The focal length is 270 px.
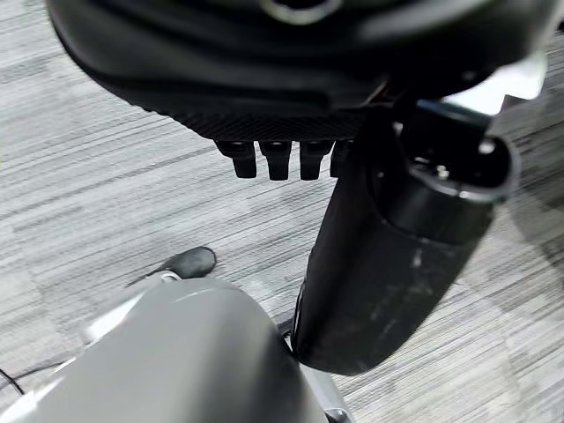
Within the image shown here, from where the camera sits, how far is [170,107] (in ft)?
0.211

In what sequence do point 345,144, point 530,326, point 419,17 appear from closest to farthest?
1. point 419,17
2. point 345,144
3. point 530,326

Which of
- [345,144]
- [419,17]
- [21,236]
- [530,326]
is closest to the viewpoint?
[419,17]

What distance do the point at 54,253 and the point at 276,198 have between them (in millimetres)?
474

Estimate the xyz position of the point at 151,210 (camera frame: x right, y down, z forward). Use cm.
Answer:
(-31.4, -2.6, 58.5)

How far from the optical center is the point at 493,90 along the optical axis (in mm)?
47

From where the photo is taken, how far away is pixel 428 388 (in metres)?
0.675

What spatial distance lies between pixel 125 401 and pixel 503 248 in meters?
0.884

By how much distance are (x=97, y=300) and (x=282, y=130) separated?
0.666 meters

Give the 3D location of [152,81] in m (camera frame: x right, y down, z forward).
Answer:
(-0.028, -0.028, 0.053)

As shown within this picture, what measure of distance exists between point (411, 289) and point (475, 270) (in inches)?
31.27

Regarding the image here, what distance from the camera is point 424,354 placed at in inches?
26.58

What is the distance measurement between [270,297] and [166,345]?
0.539 meters

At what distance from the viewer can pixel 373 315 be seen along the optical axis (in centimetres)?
6.5

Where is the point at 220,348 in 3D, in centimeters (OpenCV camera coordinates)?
(-2.7, 4.5, 9.6)

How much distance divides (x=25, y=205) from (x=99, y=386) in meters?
0.678

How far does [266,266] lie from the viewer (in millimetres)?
621

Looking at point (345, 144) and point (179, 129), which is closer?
point (345, 144)

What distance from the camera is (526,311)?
2.388 feet

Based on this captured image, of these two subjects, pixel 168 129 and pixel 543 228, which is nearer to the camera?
pixel 168 129

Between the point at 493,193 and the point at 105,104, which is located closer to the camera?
the point at 493,193

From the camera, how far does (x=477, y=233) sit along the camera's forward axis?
0.049 meters

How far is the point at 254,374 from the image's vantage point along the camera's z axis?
0.289 feet
